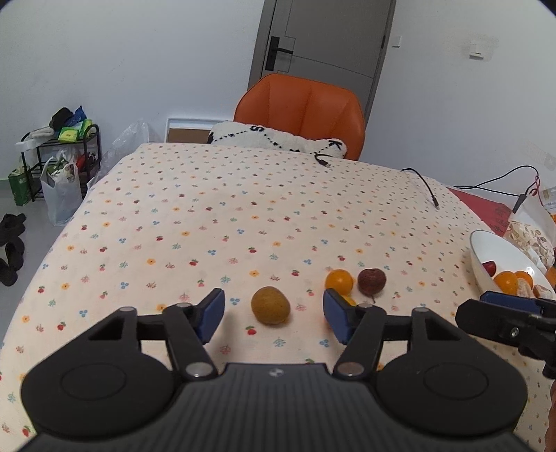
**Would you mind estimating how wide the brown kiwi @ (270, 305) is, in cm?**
2.5 cm.

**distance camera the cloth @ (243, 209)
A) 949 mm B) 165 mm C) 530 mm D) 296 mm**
D

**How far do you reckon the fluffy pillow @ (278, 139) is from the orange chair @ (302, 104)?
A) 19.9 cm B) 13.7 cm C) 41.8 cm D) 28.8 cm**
A

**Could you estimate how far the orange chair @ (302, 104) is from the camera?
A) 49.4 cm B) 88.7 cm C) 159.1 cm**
B

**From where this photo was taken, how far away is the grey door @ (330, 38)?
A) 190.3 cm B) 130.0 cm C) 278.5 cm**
B

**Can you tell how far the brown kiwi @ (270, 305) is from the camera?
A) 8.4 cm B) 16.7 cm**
B

